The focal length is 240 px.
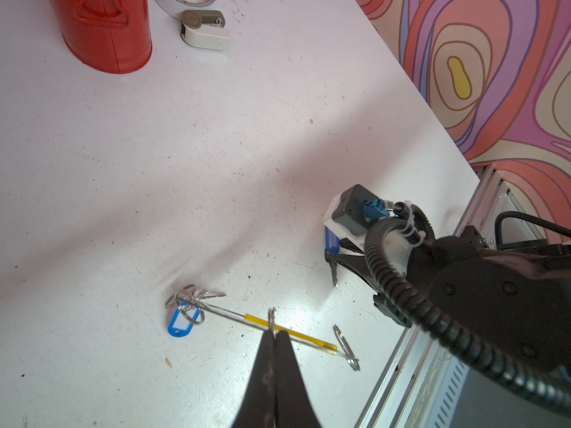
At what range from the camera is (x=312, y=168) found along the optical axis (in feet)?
1.211

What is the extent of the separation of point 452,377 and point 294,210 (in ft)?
1.150

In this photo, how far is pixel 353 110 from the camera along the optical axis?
441 millimetres

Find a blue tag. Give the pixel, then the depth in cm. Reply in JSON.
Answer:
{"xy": [180, 323], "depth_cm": 24.7}

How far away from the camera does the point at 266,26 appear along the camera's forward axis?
39.8 centimetres

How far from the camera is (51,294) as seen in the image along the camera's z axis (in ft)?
0.680

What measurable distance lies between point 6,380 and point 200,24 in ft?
1.311

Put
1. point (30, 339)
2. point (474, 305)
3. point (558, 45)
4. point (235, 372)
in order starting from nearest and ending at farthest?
1. point (474, 305)
2. point (30, 339)
3. point (235, 372)
4. point (558, 45)

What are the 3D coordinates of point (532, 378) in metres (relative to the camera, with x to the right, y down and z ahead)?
(0.084, 0.052, 0.087)

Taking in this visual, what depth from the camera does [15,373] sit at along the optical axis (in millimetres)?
187

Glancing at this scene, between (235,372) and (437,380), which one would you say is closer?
(235,372)

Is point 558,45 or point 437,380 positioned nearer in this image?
point 437,380

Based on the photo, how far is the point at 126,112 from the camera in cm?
27.0

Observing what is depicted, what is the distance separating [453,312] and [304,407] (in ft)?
0.411

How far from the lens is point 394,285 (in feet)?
0.353

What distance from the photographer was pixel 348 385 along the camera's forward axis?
1.027ft

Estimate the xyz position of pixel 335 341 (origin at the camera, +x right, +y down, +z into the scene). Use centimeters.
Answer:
(6.5, 15.6, 32.0)

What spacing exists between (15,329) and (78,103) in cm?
21.2
